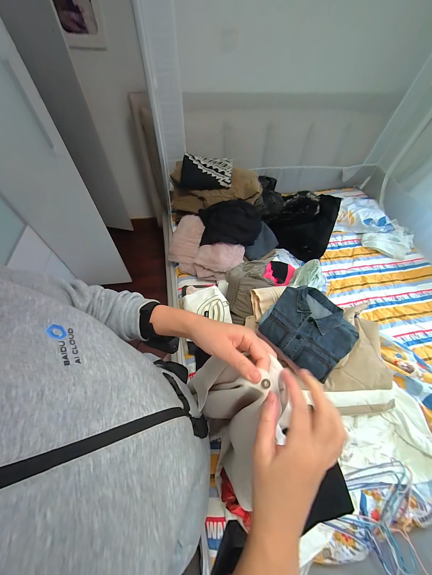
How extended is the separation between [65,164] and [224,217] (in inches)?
30.19

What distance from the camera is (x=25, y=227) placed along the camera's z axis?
106.8 centimetres

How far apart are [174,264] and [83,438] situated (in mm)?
1184

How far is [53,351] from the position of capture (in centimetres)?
19.6

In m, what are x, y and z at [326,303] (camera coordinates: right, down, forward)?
(0.434, 0.065, 0.796)

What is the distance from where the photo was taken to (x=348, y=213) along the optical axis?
1.540 metres

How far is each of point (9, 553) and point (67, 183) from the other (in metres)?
1.192

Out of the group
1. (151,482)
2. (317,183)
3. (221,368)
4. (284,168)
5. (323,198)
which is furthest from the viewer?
(317,183)

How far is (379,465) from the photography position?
76.3 centimetres

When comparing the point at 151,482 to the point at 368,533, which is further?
the point at 368,533

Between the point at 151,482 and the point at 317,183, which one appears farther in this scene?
the point at 317,183

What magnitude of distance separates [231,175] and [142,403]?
1.256 m

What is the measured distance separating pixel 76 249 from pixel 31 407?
1.352 m

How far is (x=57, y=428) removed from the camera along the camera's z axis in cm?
16.1

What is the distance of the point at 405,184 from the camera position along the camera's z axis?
159.3 centimetres

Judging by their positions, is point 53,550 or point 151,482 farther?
point 151,482

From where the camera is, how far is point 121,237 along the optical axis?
1973mm

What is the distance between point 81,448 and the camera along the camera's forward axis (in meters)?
0.169

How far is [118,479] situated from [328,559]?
0.914 metres

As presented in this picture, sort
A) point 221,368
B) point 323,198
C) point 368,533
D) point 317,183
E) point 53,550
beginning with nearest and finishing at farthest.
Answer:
point 53,550 < point 221,368 < point 368,533 < point 323,198 < point 317,183

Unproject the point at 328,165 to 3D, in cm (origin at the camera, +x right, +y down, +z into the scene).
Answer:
(90.5, -98.9, 163.1)

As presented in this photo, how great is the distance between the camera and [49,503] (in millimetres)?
136

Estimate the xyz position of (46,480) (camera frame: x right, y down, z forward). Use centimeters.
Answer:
(-11.9, 13.5, 14.1)
